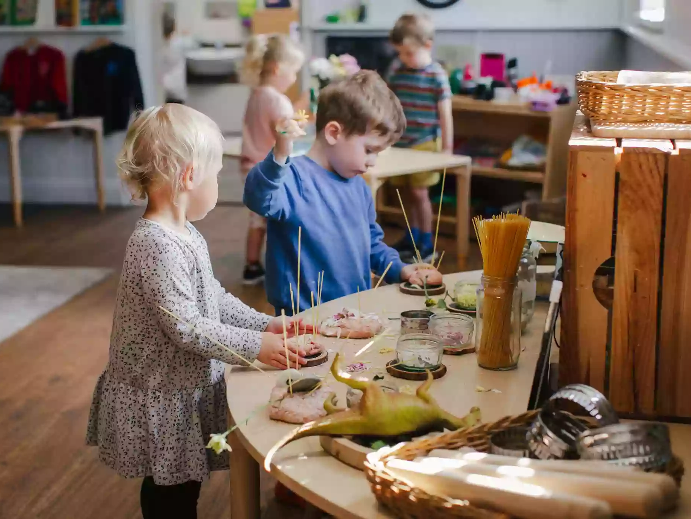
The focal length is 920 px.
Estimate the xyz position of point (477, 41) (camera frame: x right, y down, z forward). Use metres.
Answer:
(0.93, -1.53, 6.42)

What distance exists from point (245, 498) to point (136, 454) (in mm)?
340

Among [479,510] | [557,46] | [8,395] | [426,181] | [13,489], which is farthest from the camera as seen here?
[557,46]

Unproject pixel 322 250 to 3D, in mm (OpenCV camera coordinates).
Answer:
(-57, -23, 2283)

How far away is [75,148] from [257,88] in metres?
2.75

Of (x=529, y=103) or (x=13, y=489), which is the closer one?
(x=13, y=489)

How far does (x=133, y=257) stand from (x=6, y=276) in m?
3.46

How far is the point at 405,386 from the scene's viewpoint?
1.47m

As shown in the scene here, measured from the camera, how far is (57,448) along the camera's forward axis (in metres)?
2.87

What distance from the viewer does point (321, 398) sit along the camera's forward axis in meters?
1.41

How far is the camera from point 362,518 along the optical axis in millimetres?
1107

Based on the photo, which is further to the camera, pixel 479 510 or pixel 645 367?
pixel 645 367

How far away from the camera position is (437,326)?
1.69 meters

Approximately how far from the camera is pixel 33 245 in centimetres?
551

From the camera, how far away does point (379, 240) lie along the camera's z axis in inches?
97.4

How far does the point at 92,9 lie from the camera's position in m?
6.44

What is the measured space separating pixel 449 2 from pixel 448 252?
205 cm

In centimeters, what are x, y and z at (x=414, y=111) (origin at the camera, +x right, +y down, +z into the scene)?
(38, -81, 502)

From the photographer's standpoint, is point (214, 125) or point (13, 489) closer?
point (214, 125)

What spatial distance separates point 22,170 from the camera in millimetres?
6767

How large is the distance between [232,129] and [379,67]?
3.41 m

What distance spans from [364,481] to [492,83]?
4.71 meters

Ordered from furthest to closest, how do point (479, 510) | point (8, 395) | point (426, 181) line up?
point (426, 181) → point (8, 395) → point (479, 510)
